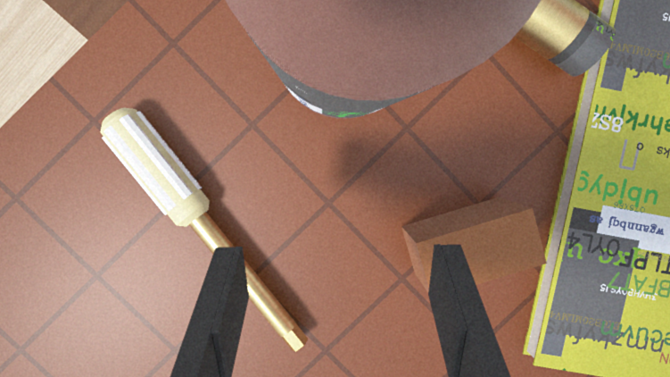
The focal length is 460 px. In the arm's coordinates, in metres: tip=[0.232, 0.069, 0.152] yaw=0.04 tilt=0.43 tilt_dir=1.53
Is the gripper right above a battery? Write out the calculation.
Battery: pixel (566, 33)
Spot straight below the gripper: (332, 222)
Offset right in the image ≈ 0.101 m
Offset up in the image ≈ 0.085 m
Image right, in the arm's axes = (cos(yaw), sin(yaw)) = (cos(0.04), sin(0.04)) = (0.999, 0.040)
Image up, in the arm's axes = (-sin(yaw), cos(yaw)) = (-0.040, 0.999)
Move = offset right · image right + offset up · image up = 0.101 · (0.999, 0.040) + 0.085 · (-0.040, 0.999) = (0.097, 0.089) m
Goal = tip + move = (0.232, 0.069) + (0.097, 0.089) = (0.329, 0.158) m
Length of the move = √(0.097² + 0.089²) = 0.132 m
Lined up (within 0.02 m)? 0.132 ≥ 0.02, so no
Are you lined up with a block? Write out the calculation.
Block: pixel (483, 237)
Spot straight below the gripper: (332, 222)
Offset right in the image ≈ 0.062 m
Offset up in the image ≈ -0.001 m
Image right, in the arm's axes = (cos(yaw), sin(yaw)) = (cos(0.04), sin(0.04)) = (0.999, 0.040)
Image up, in the arm's axes = (-sin(yaw), cos(yaw)) = (-0.040, 0.999)
Move = offset right · image right + offset up · image up = 0.062 · (0.999, 0.040) + (-0.001) · (-0.040, 0.999) = (0.062, 0.001) m
Goal = tip + move = (0.232, 0.069) + (0.062, 0.001) = (0.294, 0.070) m
Length of the move = √(0.062² + 0.001²) = 0.062 m
Lined up (within 0.02 m)? 0.062 ≥ 0.02, so no
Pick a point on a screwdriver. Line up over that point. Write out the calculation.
Screwdriver: pixel (185, 203)
Spot straight below the gripper: (332, 222)
Offset right in the image ≈ -0.066 m
Offset up in the image ≈ 0.014 m
Image right, in the arm's axes = (cos(yaw), sin(yaw)) = (cos(0.04), sin(0.04)) = (0.999, 0.040)
Image up, in the arm's axes = (-sin(yaw), cos(yaw)) = (-0.040, 0.999)
Move = offset right · image right + offset up · image up = -0.066 · (0.999, 0.040) + 0.014 · (-0.040, 0.999) = (-0.066, 0.011) m
Goal = tip + move = (0.232, 0.069) + (-0.066, 0.011) = (0.166, 0.080) m
Length of the move = √((-0.066)² + 0.011²) = 0.067 m
Lined up already (within 0.02 m)? 0.067 ≥ 0.02, so no
